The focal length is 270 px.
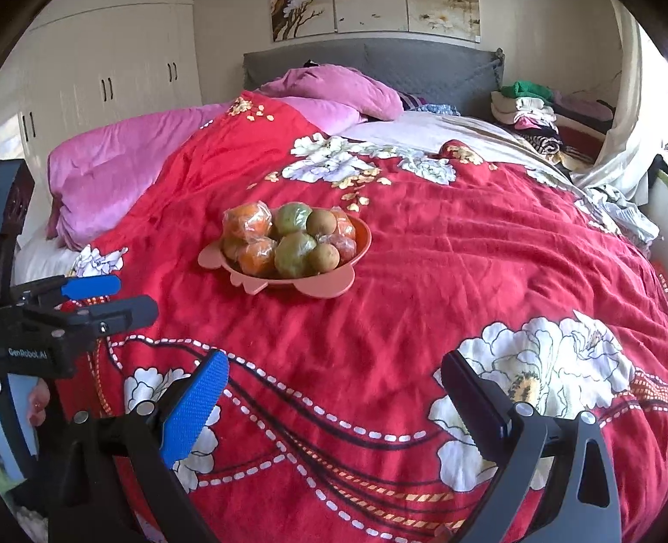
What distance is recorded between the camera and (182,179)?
403 millimetres

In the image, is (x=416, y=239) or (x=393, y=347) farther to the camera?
(x=416, y=239)

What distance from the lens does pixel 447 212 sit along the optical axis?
29.5 cm

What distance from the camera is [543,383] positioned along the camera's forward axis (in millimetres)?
117

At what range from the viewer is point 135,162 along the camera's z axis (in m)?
0.372

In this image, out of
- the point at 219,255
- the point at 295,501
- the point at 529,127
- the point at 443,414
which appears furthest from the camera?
the point at 529,127

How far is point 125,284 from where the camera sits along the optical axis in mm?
229

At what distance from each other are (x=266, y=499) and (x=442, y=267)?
0.707 ft

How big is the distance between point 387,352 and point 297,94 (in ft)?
3.151

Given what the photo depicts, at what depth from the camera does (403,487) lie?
3.92 inches

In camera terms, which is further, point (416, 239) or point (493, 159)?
point (493, 159)

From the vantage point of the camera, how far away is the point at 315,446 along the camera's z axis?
0.402 feet

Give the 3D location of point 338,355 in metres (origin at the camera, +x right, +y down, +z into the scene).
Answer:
(0.003, 0.056, 0.170)

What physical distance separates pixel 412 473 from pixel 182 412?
115 millimetres

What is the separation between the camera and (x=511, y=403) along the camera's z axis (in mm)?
64

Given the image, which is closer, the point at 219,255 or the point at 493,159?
the point at 219,255

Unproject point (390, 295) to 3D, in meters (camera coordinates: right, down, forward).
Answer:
(0.043, 0.018, 0.198)

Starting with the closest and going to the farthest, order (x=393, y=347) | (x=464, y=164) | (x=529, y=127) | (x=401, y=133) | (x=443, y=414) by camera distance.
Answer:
(x=443, y=414) < (x=393, y=347) < (x=464, y=164) < (x=401, y=133) < (x=529, y=127)

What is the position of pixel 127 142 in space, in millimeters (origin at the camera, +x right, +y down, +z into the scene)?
(-434, -275, 383)

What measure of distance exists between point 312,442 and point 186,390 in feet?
0.273

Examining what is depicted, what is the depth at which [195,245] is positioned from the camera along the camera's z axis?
0.288 metres

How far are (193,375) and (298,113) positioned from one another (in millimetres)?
641

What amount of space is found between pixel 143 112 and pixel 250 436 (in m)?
2.726
